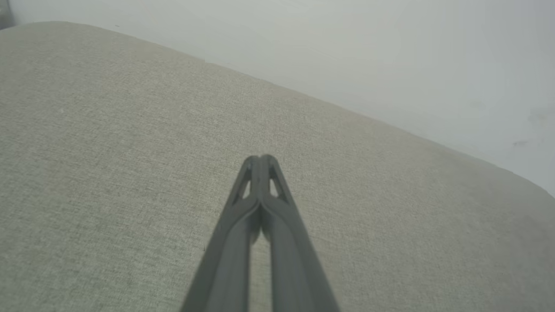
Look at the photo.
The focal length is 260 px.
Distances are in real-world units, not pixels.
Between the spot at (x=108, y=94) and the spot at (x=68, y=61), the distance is 92 millimeters.
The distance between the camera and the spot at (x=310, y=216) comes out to 251 millimeters.
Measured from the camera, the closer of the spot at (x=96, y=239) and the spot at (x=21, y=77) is the spot at (x=96, y=239).
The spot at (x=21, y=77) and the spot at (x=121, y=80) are 98 millimeters apart.
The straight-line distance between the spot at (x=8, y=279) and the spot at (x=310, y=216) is 218 millimeters.
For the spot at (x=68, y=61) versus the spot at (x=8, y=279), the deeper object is the spot at (x=68, y=61).
